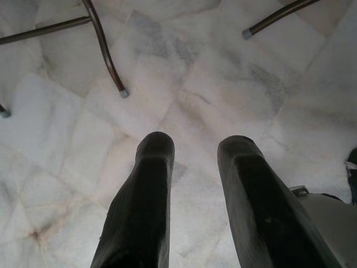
Checking: how far is the floor at (223, 84) from my camera right now in cm? Answer: Around 67.3 cm.
camera to the spot at pixel (259, 131) distance pls
(Unit: cm) Answer: Around 64.5 cm.
Which of the spot at pixel (72, 64) or the spot at pixel (288, 74) is the shorter distance from the camera? Answer: The spot at pixel (288, 74).
Distance of the spot at pixel (33, 199) from the lens in cm? Answer: Around 79.9 cm.
I'd like the distance from the camera to the spot at pixel (125, 100). (Unit: cm) Answer: Around 72.8 cm.
From where this photo was taken, how far away is the spot at pixel (304, 171) in cm? Answer: Around 61.8 cm.
How far into the scene is the spot at pixel (88, 215), counting from the camera in cm? Answer: Around 75.3 cm.
